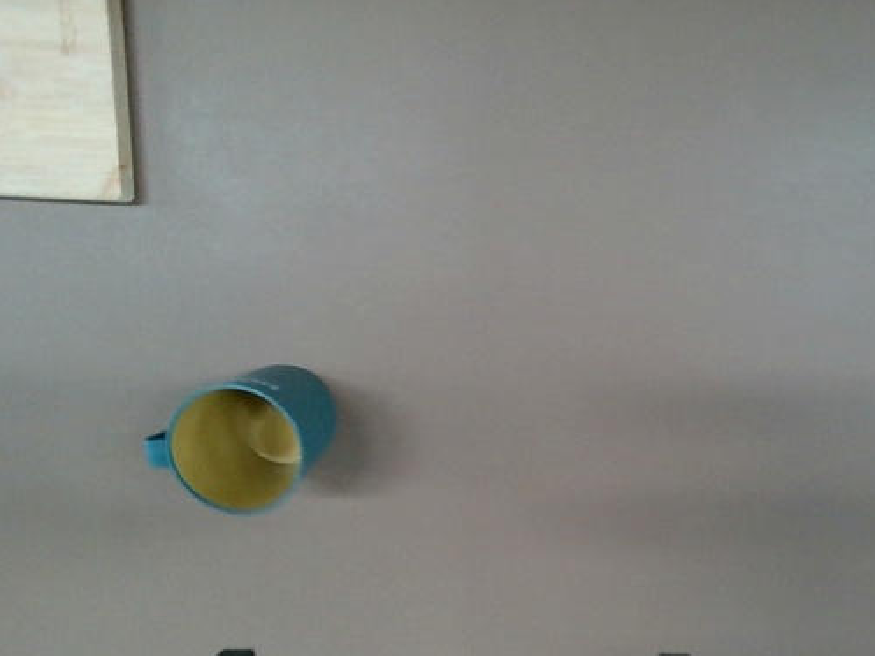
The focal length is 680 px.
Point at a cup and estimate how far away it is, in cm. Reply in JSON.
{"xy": [241, 444], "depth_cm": 49.3}
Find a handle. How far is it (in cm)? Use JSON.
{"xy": [159, 458], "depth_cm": 42.8}
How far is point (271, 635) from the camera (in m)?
0.544
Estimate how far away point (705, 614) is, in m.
0.542
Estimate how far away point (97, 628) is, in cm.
54.1
